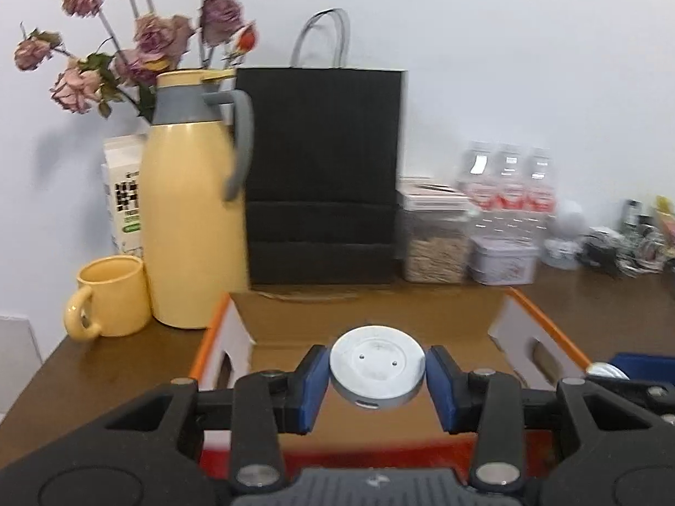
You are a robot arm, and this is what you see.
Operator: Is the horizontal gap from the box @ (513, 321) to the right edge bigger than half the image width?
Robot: no
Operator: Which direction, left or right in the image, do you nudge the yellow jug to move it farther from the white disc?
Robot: left
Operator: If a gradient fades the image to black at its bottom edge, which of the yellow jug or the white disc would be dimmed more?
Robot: the white disc
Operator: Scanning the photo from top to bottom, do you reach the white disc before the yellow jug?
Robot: no
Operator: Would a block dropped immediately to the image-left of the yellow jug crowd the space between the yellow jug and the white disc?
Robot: no
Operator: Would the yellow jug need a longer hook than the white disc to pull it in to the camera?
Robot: yes
